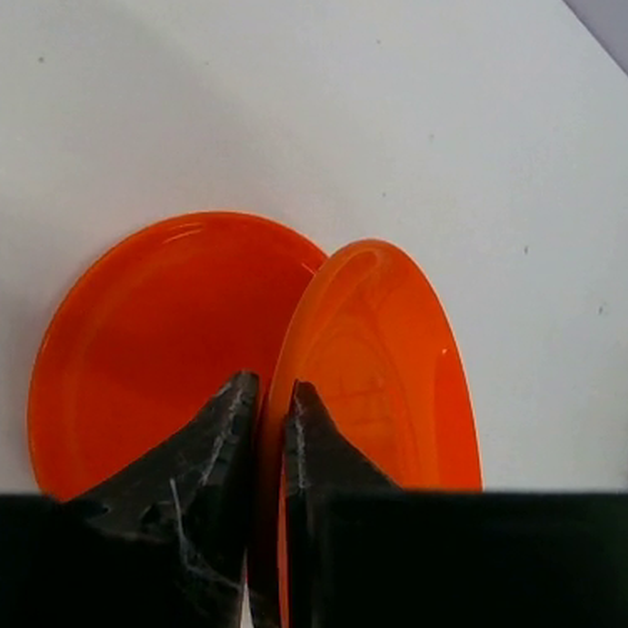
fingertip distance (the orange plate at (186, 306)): 11.4 cm
